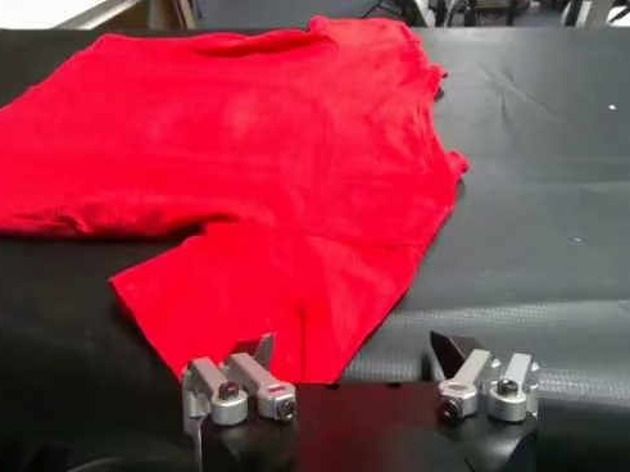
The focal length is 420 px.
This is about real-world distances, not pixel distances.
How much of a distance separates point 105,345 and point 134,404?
0.145 feet

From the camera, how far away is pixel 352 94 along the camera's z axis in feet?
1.432

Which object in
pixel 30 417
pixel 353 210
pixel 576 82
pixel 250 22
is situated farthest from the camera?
pixel 250 22

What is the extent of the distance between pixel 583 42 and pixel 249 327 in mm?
560

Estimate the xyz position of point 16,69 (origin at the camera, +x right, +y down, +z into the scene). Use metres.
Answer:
(-0.386, -0.215, 0.563)

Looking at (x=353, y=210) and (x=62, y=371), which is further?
(x=353, y=210)

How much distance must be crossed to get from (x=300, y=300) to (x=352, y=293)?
3.1 centimetres

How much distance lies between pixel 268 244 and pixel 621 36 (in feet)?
1.852

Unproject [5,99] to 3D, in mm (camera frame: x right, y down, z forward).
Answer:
(-355, -157, 501)

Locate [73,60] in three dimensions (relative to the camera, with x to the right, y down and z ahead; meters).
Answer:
(-0.298, -0.216, 0.536)

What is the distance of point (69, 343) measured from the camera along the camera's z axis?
25.1 centimetres

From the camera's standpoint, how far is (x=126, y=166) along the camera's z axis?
362 mm

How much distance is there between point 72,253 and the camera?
30.8 centimetres

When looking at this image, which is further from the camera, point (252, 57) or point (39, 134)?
point (252, 57)

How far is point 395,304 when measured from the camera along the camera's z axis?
0.825 ft

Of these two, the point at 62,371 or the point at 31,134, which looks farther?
the point at 31,134

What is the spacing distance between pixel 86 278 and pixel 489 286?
0.864 ft

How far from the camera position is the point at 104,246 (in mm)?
311

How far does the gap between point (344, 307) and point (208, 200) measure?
13.9cm

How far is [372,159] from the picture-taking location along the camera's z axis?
34.9cm

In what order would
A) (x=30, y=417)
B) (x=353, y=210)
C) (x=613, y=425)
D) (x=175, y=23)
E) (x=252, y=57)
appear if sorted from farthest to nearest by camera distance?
1. (x=175, y=23)
2. (x=252, y=57)
3. (x=353, y=210)
4. (x=30, y=417)
5. (x=613, y=425)

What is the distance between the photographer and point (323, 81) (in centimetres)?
46.0

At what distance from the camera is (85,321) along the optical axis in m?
0.261
